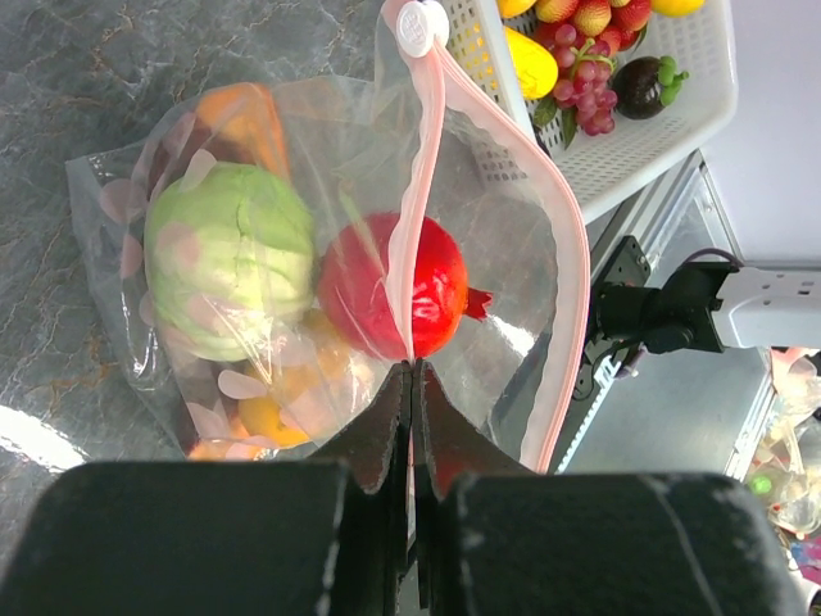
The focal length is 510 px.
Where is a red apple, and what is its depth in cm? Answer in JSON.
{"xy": [440, 285], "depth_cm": 23.6}
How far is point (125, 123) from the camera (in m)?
0.307
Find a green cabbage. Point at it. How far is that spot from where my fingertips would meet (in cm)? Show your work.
Where the fingertips would meet: at (412, 372), depth ≈ 14.9 cm
Green cabbage: at (231, 257), depth ≈ 22.9 cm
Forward = object depth - fingertip depth = 22.9 - 14.9 = 8.0 cm
Right of the fingertips ≈ -8.3 cm
Down from the fingertips ≈ -4.2 cm
Total distance = sqrt(forward^2 + right^2 + down^2) = sqrt(8.0^2 + (-8.3)^2 + (-4.2)^2) = 12.3 cm
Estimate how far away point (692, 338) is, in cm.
48.6
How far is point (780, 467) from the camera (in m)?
1.091
